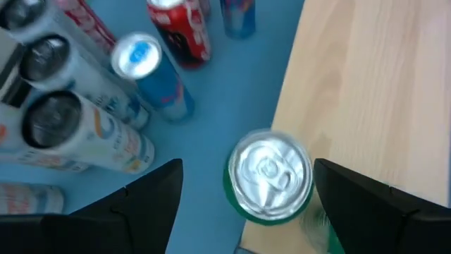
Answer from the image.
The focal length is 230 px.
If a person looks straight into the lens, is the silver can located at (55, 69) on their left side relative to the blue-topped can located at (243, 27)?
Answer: no
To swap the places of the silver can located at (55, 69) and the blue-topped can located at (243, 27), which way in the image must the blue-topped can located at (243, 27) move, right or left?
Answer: left
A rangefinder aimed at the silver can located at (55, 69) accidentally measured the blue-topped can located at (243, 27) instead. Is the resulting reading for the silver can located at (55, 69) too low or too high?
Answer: too high
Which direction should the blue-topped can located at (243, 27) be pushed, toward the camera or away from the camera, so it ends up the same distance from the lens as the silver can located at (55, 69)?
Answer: toward the camera
